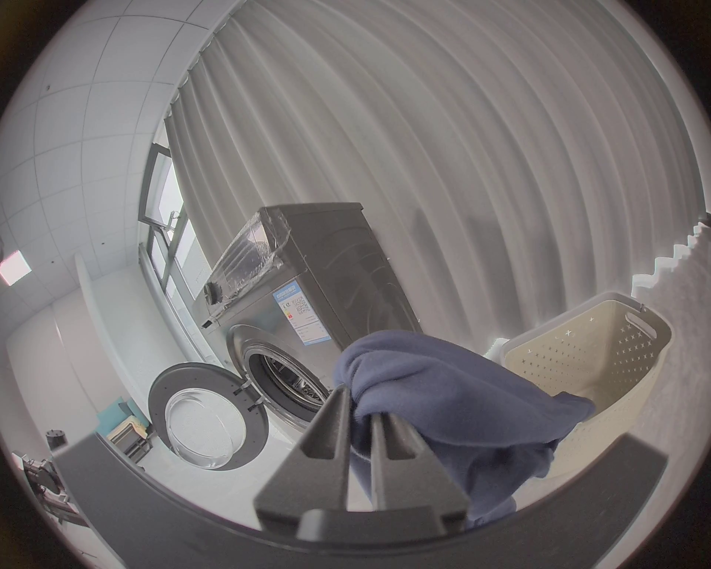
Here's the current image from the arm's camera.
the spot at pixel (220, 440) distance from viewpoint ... 44.0 cm
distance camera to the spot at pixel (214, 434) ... 43.7 cm
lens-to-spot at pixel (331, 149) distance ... 68.1 cm
